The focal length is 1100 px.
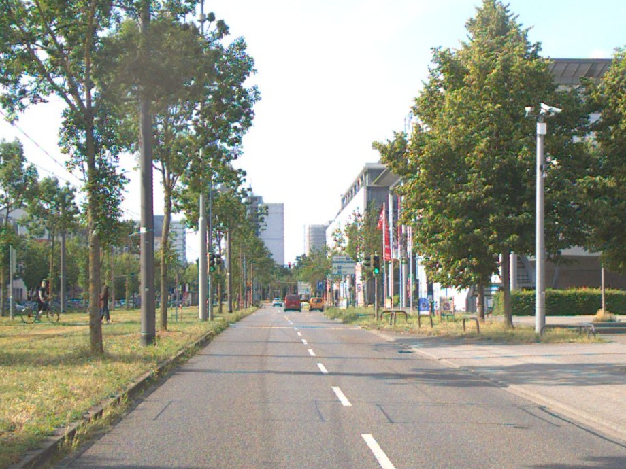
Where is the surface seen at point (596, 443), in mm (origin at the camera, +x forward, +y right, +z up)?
(11511, 3010, -2112)

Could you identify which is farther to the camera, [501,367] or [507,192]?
[507,192]

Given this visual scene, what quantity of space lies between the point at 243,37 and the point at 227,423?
9900 millimetres

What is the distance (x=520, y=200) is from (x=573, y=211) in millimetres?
2287

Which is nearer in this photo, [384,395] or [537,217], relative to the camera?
[384,395]

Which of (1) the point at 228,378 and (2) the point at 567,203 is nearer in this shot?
(1) the point at 228,378

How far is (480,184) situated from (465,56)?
15.9 feet

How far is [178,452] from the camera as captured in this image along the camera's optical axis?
34.1 ft

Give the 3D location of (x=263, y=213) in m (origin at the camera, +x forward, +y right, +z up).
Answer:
(74.01, -3.28, 1.31)

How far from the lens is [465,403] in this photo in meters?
15.4

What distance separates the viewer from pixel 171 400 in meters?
15.4

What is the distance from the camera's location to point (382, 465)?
9637 mm

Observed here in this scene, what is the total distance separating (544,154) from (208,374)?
2077cm

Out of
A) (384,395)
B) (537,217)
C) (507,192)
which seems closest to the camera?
(384,395)

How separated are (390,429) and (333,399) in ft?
11.2

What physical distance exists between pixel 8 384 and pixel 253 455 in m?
6.44

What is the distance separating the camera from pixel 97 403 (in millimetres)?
13115

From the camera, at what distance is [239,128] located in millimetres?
35569

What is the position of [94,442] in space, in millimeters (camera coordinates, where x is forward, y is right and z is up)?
(11102, -2209, -2006)

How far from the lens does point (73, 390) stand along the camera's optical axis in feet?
47.3

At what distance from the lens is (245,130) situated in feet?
113

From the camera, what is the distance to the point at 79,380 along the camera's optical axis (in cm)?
1565

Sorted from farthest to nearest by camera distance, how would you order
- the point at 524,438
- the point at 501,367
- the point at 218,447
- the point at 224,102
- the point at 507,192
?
the point at 507,192 > the point at 224,102 > the point at 501,367 > the point at 524,438 > the point at 218,447
